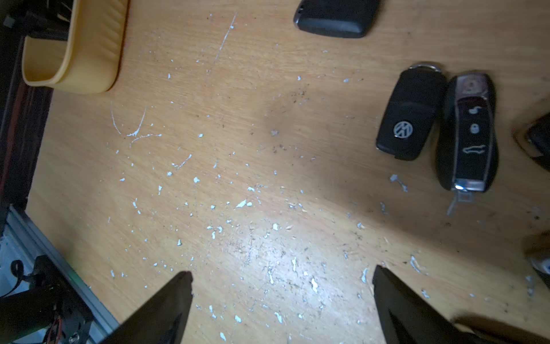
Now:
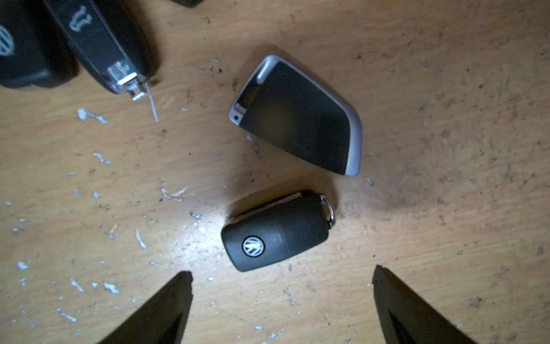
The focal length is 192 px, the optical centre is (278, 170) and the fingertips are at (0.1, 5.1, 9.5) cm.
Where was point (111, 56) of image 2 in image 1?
[472, 174]
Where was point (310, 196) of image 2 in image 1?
out of view
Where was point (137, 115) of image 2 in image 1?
[433, 201]
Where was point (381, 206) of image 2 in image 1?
out of view
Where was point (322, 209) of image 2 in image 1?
out of view
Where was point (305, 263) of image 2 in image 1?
out of view
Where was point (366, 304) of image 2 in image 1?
out of view
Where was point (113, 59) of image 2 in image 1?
[471, 177]
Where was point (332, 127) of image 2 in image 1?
out of view
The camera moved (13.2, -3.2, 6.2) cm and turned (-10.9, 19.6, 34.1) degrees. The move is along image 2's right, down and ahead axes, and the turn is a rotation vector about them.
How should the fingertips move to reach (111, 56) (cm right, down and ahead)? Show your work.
Same point in image 1: (472, 174)
Lens distortion: small
With the camera's turn undone = (472, 174) rotated by (10.9, -19.6, -34.1) degrees = (346, 67)
Disparity in x = 346 - 111 = 235 px
Pixels from centre = 346 - 278 = 68 px
Depth = (focal length × move right - pixels from centre × move ahead) / disparity = (192 × 13.2 - 68 × 6.2) / 235 = (2534.4 - 421.6) / 235 = 2112.8 / 235 = 9.0 cm
Right of the camera ≈ -7.8 cm
Down from the camera ≈ -5.0 cm
Offset = (right, down, depth) - fingertips = (-7.8, -5.0, 9.0) - (0.1, 5.1, 9.5) = (-7.9, -10.1, -0.5) cm
Would the fingertips close on that exact spot? no
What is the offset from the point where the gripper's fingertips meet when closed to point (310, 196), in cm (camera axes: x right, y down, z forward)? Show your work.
Same point in image 1: out of view, so can't triangulate
Depth ≈ 11.1 cm
Right of the camera = (x - centre x) × depth / focal length = (310 - 278) × 11.1 / 192 = 1.8 cm
Down from the camera = (y - centre y) × depth / focal length = (196 - 170) × 11.1 / 192 = 1.5 cm
Offset = (right, down, depth) - fingertips = (1.8, 1.5, 11.1) - (0.1, 5.1, 9.5) = (1.7, -3.6, 1.6) cm
Would the fingertips close on that exact spot? no
